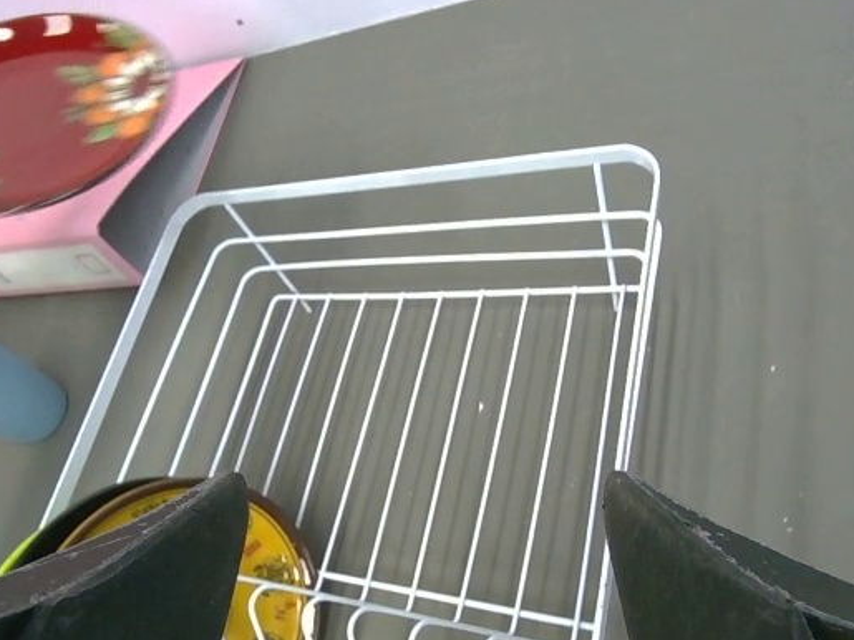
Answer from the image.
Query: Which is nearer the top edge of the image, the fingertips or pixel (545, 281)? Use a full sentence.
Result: Pixel (545, 281) is closer to the top edge than the fingertips.
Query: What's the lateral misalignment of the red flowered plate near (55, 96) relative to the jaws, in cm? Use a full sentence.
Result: The side-to-side move that centers the gripper on the red flowered plate is 22 centimeters to the left.
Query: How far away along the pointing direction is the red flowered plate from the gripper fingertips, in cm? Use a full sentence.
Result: The red flowered plate lies ahead of the gripper tips, along the gripper axis, by 30 centimeters.
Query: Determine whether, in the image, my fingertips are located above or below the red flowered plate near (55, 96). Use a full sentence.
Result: In the image, the fingertips are below the red flowered plate near (55, 96).
